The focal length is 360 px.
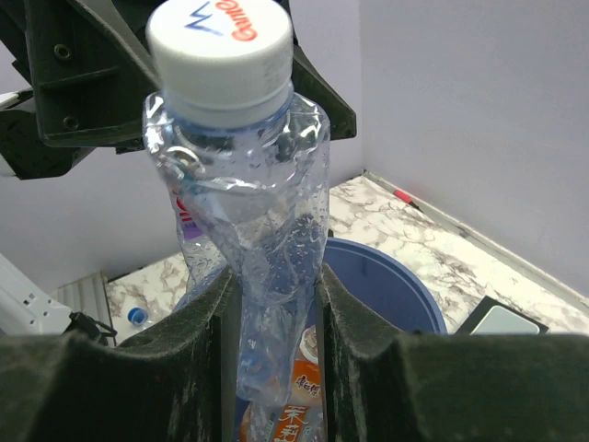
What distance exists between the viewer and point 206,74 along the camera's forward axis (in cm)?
7.8

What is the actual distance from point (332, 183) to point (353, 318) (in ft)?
3.178

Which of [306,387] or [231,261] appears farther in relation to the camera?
[306,387]

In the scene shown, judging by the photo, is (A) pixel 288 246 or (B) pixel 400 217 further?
(B) pixel 400 217

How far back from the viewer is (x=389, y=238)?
2.611 ft

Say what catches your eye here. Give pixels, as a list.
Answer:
- crumpled clear bottle [244, 212]

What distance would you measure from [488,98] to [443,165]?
184 millimetres

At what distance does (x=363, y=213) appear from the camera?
34.66 inches

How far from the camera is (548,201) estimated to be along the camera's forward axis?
62.6 cm

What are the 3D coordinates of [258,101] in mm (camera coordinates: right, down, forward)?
(-9, -29, 87)

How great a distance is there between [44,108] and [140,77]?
0.059 meters

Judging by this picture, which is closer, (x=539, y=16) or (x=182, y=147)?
(x=182, y=147)

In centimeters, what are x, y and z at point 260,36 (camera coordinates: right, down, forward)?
(-0.8, -4.1, 7.8)

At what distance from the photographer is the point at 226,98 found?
0.272 ft

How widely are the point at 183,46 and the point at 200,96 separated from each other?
0.011 m

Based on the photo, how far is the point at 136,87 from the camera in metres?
0.123

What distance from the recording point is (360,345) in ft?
0.219

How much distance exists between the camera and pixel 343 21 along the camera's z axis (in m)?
0.825
